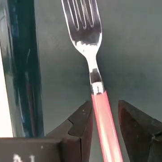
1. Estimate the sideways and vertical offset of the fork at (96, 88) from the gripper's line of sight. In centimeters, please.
Left by 0.5 centimeters; up by 0.7 centimeters
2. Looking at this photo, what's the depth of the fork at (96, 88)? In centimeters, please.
Approx. 12.9 centimeters
